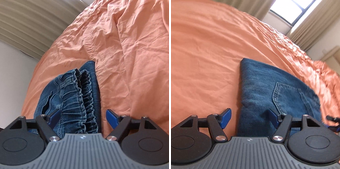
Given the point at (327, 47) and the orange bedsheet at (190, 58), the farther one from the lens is the point at (327, 47).
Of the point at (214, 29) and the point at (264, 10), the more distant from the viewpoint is the point at (264, 10).
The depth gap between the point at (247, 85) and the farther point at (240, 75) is 3.8 cm.
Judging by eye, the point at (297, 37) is 147.9 cm from the camera.
